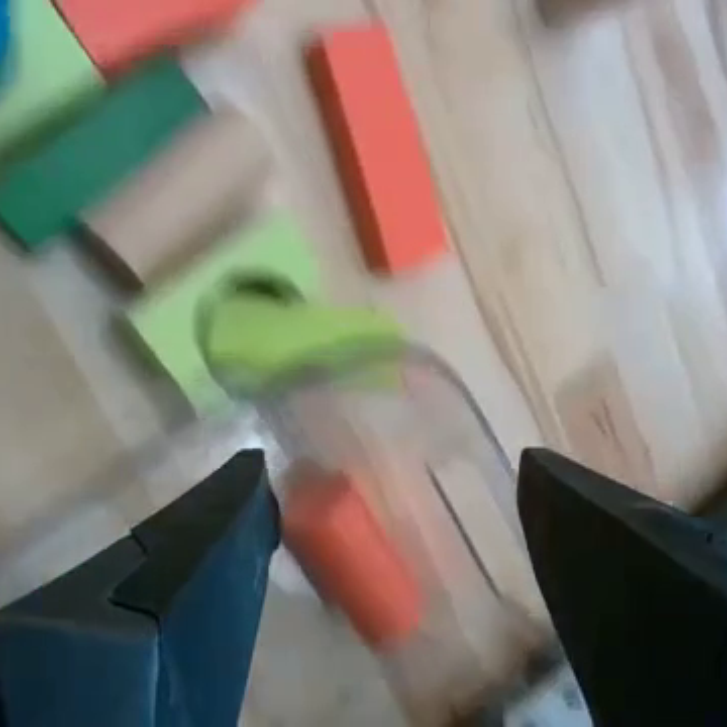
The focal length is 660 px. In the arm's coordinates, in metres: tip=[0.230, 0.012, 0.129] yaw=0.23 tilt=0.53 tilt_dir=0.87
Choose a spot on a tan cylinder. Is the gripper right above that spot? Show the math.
Tan cylinder: pixel (178, 213)
Going straight down, the gripper lands at: (219, 407)
Offset right in the picture ≈ -0.015 m
Offset up in the picture ≈ 0.062 m
Picture right, in the arm's axes = (cos(yaw), sin(yaw)) = (cos(0.23), sin(0.23)) = (0.974, 0.228)
Picture up, in the arm's axes = (-sin(yaw), cos(yaw)) = (-0.228, 0.974)
Move = offset right × picture right + offset up × picture up = -0.015 × (0.974, 0.228) + 0.062 × (-0.228, 0.974) = (-0.029, 0.057) m
New position = tip + move = (0.230, 0.012) + (-0.029, 0.057) = (0.201, 0.069) m
Length of the move = √((-0.029)² + 0.057²) = 0.064 m
Lined up (within 0.02 m)? 0.064 ≥ 0.02, so no
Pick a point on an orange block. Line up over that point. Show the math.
Orange block: pixel (354, 556)
Going straight down, the gripper lands at: (219, 407)
Offset right in the picture ≈ 0.045 m
Offset up in the picture ≈ -0.054 m
Picture right, in the arm's axes = (cos(yaw), sin(yaw)) = (cos(0.23), sin(0.23)) = (0.974, 0.228)
Picture up, in the arm's axes = (-sin(yaw), cos(yaw)) = (-0.228, 0.974)
Move = offset right × picture right + offset up × picture up = 0.045 × (0.974, 0.228) + (-0.054) × (-0.228, 0.974) = (0.056, -0.042) m
New position = tip + move = (0.230, 0.012) + (0.056, -0.042) = (0.286, -0.030) m
Length of the move = √(0.056² + (-0.042)²) = 0.070 m
Already lined up (within 0.02 m)? 0.070 ≥ 0.02, so no
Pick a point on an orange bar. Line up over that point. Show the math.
Orange bar: pixel (376, 148)
Going straight down, the gripper lands at: (219, 407)
Offset right in the picture ≈ 0.060 m
Offset up in the picture ≈ 0.094 m
Picture right, in the arm's axes = (cos(yaw), sin(yaw)) = (cos(0.23), sin(0.23)) = (0.974, 0.228)
Picture up, in the arm's axes = (-sin(yaw), cos(yaw)) = (-0.228, 0.974)
Move = offset right × picture right + offset up × picture up = 0.060 × (0.974, 0.228) + 0.094 × (-0.228, 0.974) = (0.037, 0.105) m
New position = tip + move = (0.230, 0.012) + (0.037, 0.105) = (0.267, 0.117) m
Length of the move = √(0.037² + 0.105²) = 0.111 m
Already lined up (within 0.02 m)? 0.111 ≥ 0.02, so no
